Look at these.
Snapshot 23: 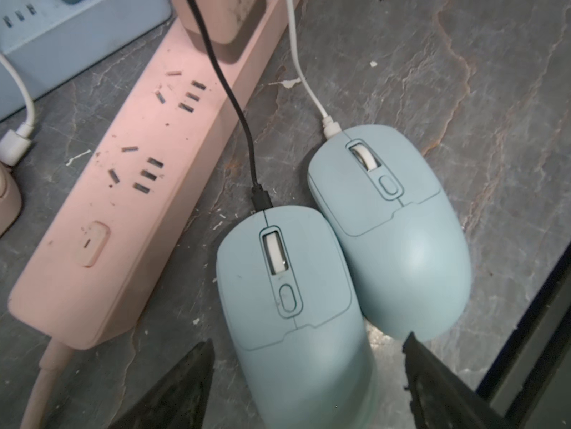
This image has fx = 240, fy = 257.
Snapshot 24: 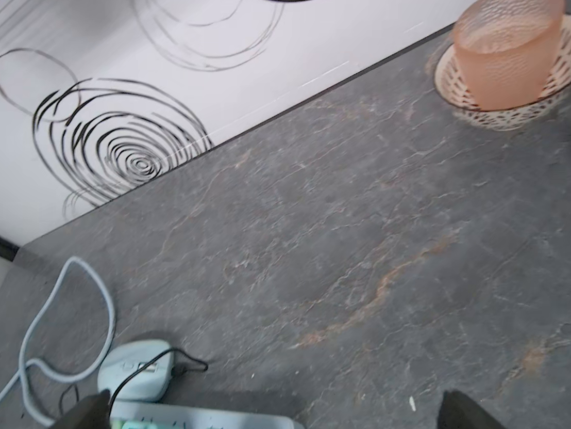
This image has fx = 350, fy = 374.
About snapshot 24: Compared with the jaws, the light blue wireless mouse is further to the left in the image.
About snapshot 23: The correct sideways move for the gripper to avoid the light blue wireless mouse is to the left.
